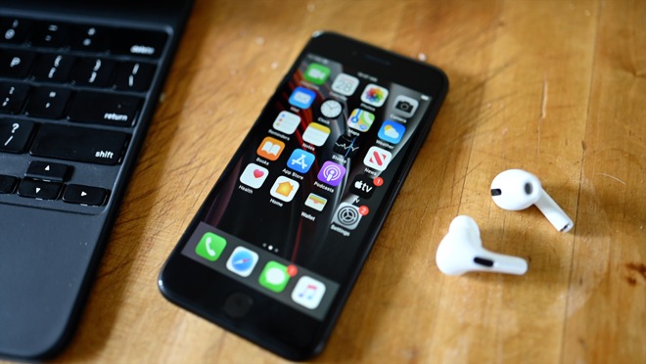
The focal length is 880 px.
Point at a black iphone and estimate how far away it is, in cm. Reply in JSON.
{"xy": [305, 197], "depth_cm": 34.7}
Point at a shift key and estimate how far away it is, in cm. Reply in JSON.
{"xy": [79, 144], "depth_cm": 35.8}
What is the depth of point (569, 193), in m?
0.352
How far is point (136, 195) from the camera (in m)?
0.359
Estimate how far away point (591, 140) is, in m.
0.363
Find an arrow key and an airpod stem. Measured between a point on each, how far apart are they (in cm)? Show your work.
Arrow key: pixel (84, 195), depth ≈ 34.7 cm
Airpod stem: pixel (500, 263), depth ≈ 32.5 cm
Gap across the image ≈ 16.1 cm
Depth gap = 34.7 - 32.5 = 2.2 cm
Distance = sqrt(gap across the image^2 + depth gap^2) = sqrt(16.1^2 + 2.2^2) = 16.2 cm
